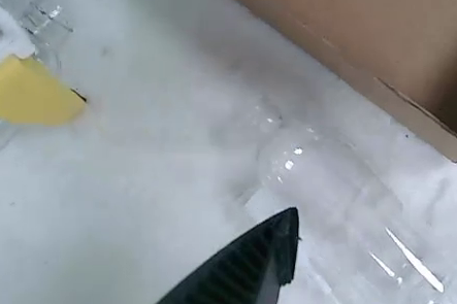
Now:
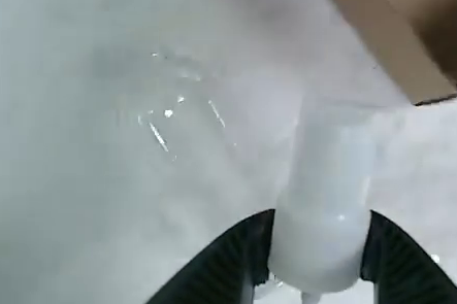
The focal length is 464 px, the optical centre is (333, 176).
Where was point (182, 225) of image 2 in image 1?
out of view
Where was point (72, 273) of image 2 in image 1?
out of view
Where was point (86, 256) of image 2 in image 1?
out of view
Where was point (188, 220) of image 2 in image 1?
out of view
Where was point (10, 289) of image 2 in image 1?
out of view
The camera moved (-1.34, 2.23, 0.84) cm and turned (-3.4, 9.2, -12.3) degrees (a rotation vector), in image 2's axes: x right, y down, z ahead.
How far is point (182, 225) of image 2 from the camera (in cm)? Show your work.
Same point in image 1: out of view, so can't triangulate
Estimated depth ≈ 20.5 cm
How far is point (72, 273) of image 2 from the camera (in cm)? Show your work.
Same point in image 1: out of view, so can't triangulate
Estimated depth ≈ 20.0 cm
